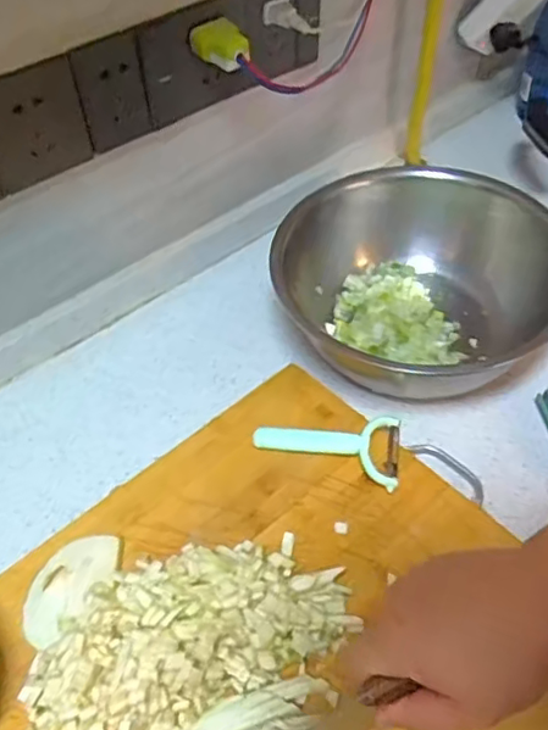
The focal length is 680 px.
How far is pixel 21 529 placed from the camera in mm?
572

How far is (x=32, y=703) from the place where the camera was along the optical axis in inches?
17.67

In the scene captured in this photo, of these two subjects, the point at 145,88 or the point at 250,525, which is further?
the point at 145,88

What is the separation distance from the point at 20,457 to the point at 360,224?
1.327 feet

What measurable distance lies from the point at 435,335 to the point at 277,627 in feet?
1.083

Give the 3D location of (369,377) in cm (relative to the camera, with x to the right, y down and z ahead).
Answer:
(8.7, 1.1, 62.2)

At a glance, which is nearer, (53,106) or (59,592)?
(59,592)

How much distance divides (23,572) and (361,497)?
0.268m

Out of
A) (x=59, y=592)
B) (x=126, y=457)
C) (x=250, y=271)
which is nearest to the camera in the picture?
(x=59, y=592)

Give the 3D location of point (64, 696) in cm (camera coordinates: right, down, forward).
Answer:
(-13.6, 21.4, 44.0)

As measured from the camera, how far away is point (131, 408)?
64.9cm

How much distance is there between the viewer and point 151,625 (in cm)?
45.4

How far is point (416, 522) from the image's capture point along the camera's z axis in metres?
0.534

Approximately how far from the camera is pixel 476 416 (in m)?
0.617

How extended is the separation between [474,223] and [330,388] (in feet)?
0.750

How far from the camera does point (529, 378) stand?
2.106 ft

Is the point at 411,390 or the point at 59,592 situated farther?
the point at 411,390

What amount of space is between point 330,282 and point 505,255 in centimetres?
17.7

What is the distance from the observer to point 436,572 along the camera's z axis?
1.091 ft

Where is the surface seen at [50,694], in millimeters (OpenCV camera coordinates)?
(-147, 217, 447)

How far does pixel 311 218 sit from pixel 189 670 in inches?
17.41

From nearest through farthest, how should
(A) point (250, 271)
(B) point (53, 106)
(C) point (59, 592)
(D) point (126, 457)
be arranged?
(C) point (59, 592) < (B) point (53, 106) < (D) point (126, 457) < (A) point (250, 271)

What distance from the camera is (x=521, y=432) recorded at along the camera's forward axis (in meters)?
0.606
